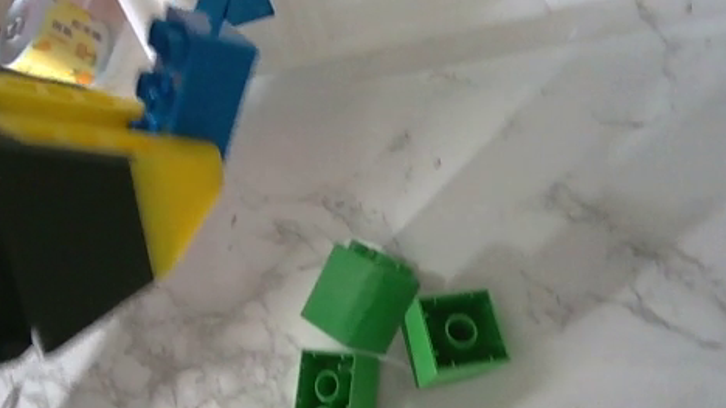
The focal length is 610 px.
Please work out how wide the green brick located at (452, 331) is. 0.038 m
What's the as-the-crow-flies distance from the green lego located at (338, 383) to the green brick located at (452, 331)? 0.057 m
Where along the depth axis is the green brick located at (452, 331), counting from the camera? 0.250 m
What's the depth of the blue lego located at (193, 89) in this frame? 0.167 m
